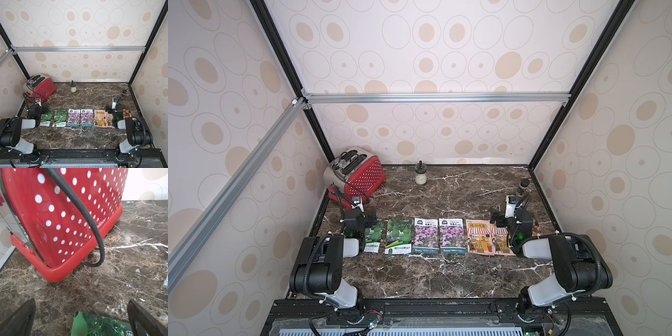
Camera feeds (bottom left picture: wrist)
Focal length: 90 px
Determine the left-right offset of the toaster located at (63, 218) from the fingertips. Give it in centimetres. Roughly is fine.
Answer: Close to 2 cm left.
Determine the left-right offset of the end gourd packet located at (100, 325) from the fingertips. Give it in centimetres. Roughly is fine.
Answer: Close to 3 cm right.
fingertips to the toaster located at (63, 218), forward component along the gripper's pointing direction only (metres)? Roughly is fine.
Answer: About 0.05 m, forward only.
